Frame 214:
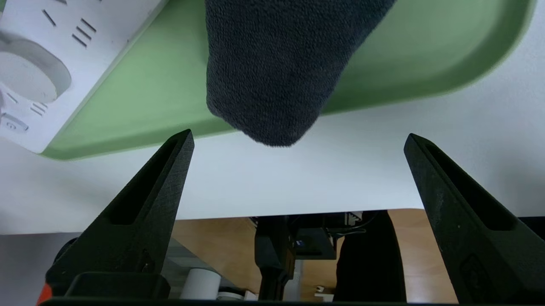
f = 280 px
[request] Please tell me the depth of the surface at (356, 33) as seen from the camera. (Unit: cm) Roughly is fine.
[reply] 10 centimetres
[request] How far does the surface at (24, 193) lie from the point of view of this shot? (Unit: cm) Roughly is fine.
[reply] 38 centimetres
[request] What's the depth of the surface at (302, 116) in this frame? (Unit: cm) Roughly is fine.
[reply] 13 centimetres
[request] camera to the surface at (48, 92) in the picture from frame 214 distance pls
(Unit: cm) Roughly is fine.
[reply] 15 centimetres
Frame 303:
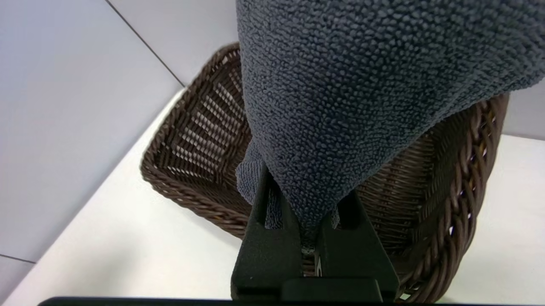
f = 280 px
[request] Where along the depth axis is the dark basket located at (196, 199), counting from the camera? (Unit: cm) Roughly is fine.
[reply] 24 centimetres
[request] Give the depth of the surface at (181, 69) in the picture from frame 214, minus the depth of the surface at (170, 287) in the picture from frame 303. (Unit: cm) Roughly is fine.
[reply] -13 centimetres
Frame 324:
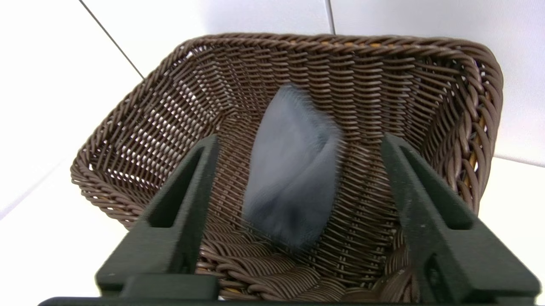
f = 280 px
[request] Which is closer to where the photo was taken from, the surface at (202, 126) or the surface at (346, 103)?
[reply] the surface at (346, 103)
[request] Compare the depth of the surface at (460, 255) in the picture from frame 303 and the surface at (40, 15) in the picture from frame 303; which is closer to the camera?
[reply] the surface at (460, 255) in the picture from frame 303
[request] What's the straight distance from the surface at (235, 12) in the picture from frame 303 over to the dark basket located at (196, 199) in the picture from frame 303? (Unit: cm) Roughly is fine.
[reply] 21 centimetres
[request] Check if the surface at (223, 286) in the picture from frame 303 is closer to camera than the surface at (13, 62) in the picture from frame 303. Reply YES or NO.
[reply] YES
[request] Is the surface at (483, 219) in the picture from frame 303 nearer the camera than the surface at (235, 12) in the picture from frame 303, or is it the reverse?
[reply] the surface at (483, 219) in the picture from frame 303
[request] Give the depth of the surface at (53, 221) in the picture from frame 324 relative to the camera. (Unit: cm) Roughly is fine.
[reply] 36 centimetres
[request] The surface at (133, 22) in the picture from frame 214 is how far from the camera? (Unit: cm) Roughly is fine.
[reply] 13 centimetres
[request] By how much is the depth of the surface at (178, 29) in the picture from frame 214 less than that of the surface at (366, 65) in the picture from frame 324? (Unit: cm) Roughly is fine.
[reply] 5 centimetres
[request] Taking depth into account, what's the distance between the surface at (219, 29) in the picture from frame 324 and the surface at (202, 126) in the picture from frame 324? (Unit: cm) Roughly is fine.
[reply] 11 centimetres
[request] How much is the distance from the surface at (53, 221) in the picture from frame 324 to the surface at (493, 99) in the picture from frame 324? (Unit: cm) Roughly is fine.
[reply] 48 centimetres
